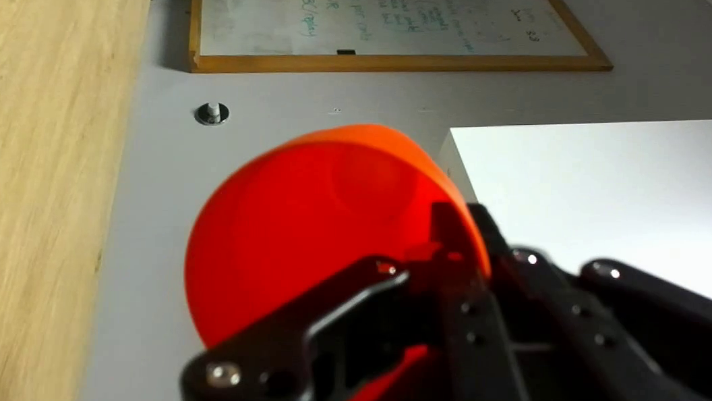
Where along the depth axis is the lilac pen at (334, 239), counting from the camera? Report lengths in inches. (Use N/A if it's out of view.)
N/A
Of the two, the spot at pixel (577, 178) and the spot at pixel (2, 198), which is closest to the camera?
The spot at pixel (2, 198)
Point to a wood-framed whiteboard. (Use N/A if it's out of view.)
(410, 13)
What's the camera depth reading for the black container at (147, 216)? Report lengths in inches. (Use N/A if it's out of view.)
N/A
